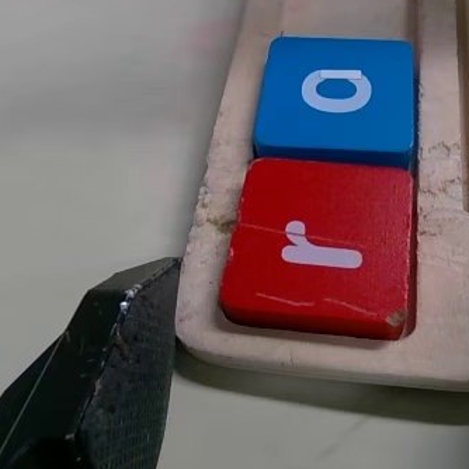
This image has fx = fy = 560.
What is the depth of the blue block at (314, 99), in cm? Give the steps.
Physical size ≈ 3.2 cm
Edges: (260, 97), (414, 105)
Size in pixels = √((414 - 260)² + (105 - 97)²) = 154 px
Depth = focal length × physical size / size in pixels = 560 × 3.2 / 154 = 11.6 cm
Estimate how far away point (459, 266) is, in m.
0.098
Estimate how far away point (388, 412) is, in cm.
10.3
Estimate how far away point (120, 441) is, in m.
0.070
